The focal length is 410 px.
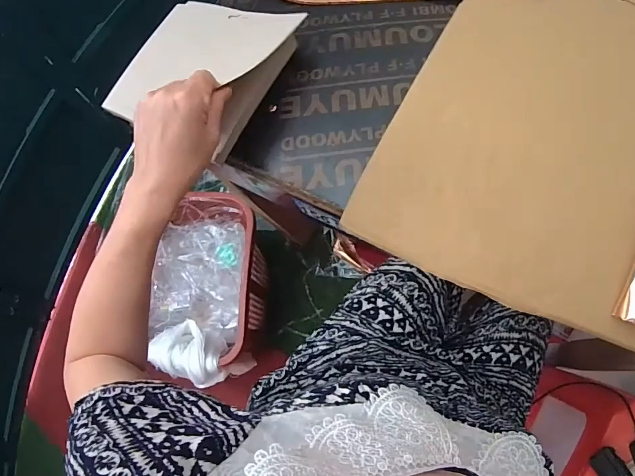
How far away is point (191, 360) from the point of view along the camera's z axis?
32.46 inches

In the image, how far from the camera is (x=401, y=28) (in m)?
0.424

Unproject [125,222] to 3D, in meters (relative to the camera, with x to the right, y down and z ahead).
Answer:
(-0.164, -0.007, 0.323)

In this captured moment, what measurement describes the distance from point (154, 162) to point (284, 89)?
18.6 cm

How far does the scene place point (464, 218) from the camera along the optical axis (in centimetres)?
35.4

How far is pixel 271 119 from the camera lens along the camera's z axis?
0.426m

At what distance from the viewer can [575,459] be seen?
0.592m

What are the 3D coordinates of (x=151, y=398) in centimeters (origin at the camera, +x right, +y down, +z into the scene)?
(-13.1, 12.3, 28.0)

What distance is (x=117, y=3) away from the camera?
1.068 metres

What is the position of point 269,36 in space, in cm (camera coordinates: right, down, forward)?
(-5.7, -20.3, 38.6)

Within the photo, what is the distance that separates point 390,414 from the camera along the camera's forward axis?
0.941ft

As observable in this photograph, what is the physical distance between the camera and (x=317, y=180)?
1.307 ft

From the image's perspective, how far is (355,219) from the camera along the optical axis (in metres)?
0.378
